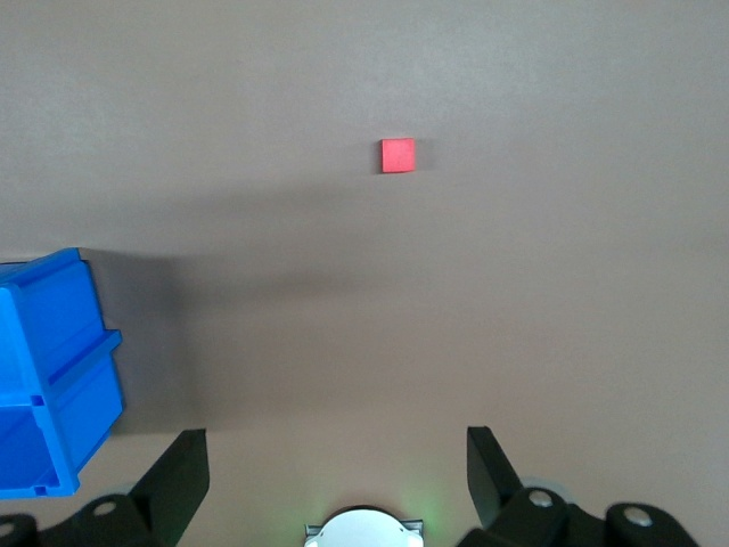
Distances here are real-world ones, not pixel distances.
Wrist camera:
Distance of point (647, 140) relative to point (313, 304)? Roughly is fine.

45 cm

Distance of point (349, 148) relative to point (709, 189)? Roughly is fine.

44 cm

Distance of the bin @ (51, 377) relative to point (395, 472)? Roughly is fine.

47 cm

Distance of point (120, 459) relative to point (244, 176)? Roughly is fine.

48 cm

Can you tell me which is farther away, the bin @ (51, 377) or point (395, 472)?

point (395, 472)

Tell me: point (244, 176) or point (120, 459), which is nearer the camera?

point (244, 176)

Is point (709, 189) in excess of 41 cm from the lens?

yes

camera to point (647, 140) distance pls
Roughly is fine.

51 cm

